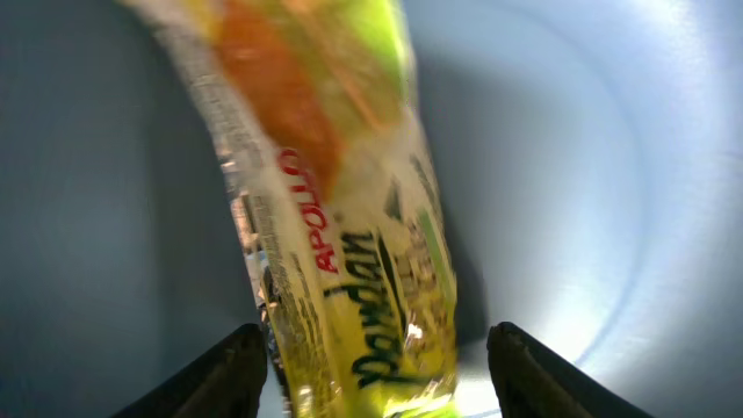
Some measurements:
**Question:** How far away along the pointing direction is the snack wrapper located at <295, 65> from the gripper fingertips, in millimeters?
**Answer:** 17

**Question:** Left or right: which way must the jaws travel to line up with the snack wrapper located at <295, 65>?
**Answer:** left

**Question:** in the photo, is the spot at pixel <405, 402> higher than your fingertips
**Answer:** no

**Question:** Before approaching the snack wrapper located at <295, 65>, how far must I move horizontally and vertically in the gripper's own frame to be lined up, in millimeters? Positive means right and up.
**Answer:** [-16, 64]

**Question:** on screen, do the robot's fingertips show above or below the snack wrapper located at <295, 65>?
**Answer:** below

